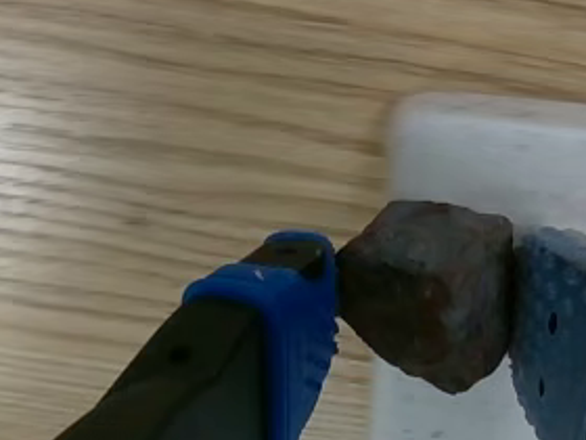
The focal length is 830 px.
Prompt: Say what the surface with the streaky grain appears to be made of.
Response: It appears to be made of wood.

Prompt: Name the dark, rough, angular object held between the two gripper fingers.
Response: A rock

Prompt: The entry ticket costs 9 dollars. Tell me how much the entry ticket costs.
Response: The entry ticket costs 9 dollars.

Prompt: does the point at (x=451, y=45) exceed 5 centimetres in distance from the camera
True or false?
Response: True.

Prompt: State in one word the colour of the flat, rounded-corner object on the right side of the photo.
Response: White

